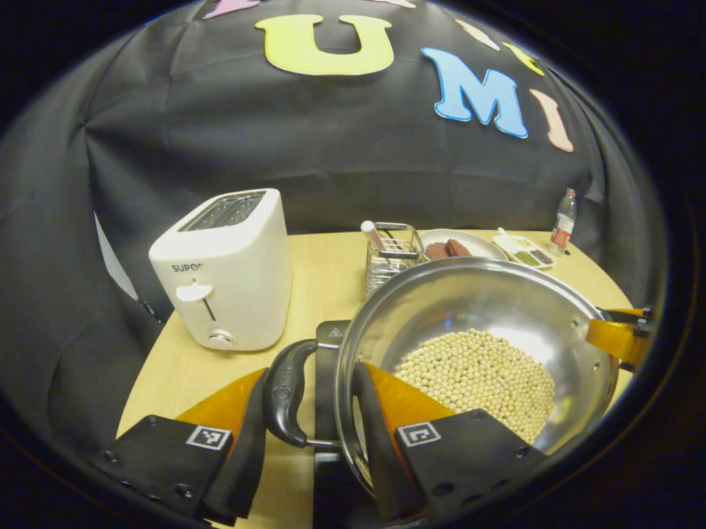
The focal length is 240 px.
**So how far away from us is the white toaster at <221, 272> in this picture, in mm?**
Close to 191 millimeters.

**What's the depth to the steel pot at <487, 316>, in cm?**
I'd say 24.5 centimeters.

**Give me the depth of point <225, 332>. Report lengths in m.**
0.236 meters or so.

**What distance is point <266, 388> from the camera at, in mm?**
101 millimeters from the camera.

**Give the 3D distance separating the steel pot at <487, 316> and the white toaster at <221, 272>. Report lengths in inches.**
About 11.6 inches apart.

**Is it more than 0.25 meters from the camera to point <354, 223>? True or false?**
True

